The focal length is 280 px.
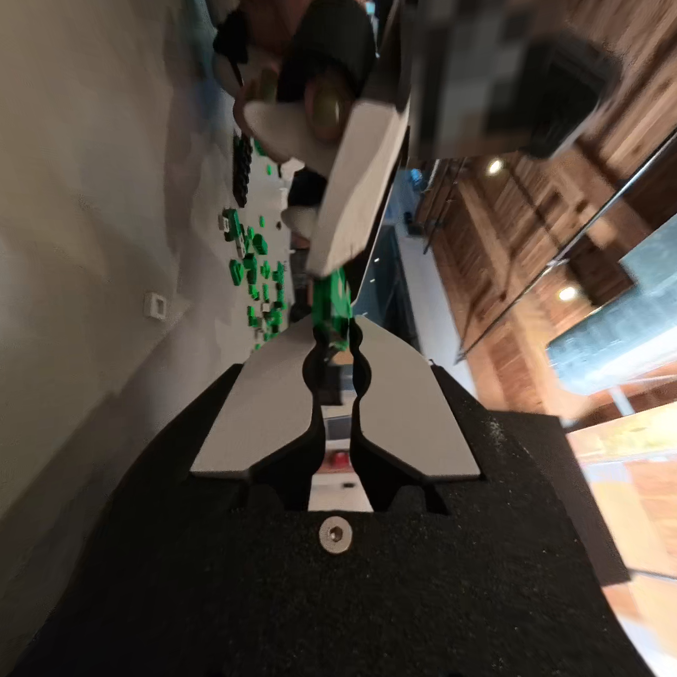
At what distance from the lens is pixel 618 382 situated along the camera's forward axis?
1.886 m

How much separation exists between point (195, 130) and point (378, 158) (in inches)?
3.91

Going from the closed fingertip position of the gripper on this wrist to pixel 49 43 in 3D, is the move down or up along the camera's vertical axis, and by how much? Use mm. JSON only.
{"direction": "up", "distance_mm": 53}

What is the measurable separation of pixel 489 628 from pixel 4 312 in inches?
3.70

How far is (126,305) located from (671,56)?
12.878ft

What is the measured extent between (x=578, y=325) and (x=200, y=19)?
254.2 centimetres

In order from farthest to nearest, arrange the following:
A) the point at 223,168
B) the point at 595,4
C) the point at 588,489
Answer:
the point at 595,4 > the point at 588,489 > the point at 223,168

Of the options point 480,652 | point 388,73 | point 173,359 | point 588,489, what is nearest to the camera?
point 480,652

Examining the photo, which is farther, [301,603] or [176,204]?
[176,204]

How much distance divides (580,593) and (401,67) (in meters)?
0.133

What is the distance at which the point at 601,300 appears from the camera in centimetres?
269.7

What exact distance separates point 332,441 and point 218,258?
119.46 inches

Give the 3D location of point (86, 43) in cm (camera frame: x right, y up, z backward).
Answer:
(-6.2, 7.2, -7.0)

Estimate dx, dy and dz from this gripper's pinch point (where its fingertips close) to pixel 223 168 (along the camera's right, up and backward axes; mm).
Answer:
(-69, 93, -27)

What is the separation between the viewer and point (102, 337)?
2.94 inches

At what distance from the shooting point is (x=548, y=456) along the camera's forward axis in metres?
0.557

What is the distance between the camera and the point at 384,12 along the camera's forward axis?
11.2cm

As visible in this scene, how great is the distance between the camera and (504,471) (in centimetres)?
6.4

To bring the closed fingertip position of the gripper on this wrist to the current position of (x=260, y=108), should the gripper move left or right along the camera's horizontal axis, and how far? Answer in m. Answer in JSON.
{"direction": "left", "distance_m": 0.029}

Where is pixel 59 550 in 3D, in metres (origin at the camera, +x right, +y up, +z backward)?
(-0.060, -0.046, -0.062)

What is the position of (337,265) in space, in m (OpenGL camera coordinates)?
(0.000, 0.024, -0.093)

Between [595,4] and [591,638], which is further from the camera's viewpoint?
[595,4]

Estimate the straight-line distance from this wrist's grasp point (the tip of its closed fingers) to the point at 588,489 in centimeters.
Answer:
69.7

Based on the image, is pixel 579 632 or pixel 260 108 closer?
pixel 579 632

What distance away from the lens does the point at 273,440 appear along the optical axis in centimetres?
7.0

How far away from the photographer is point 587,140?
2784mm

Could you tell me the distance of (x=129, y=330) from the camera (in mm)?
85
